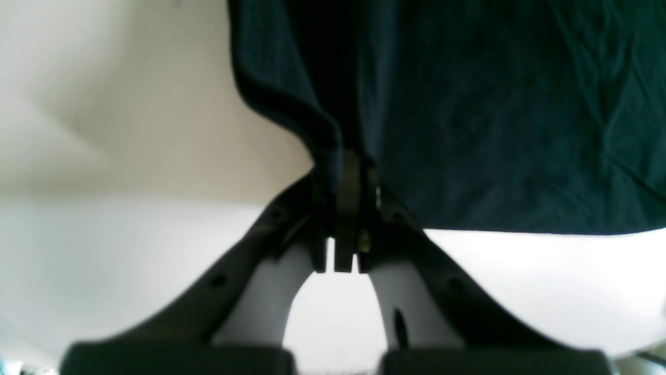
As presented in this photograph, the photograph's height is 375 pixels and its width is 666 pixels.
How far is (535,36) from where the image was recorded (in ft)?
0.597

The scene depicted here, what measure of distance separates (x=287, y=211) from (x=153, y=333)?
0.154 feet

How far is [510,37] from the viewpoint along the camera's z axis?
0.181 meters

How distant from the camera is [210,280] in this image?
0.063 metres

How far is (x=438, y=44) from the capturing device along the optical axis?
0.561 feet

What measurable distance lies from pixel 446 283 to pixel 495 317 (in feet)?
0.037

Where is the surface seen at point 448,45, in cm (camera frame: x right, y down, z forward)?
(6.7, -8.9, 17.2)

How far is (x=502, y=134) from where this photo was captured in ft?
0.591

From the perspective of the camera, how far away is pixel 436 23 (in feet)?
0.551

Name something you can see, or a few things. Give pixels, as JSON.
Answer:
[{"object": "dark cloth", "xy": [494, 114]}]

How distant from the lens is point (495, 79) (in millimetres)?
179

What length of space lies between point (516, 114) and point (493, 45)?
0.153ft

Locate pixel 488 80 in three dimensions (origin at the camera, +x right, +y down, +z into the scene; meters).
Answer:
(0.095, -0.069, 0.177)

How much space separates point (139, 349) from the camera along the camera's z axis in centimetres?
4.2
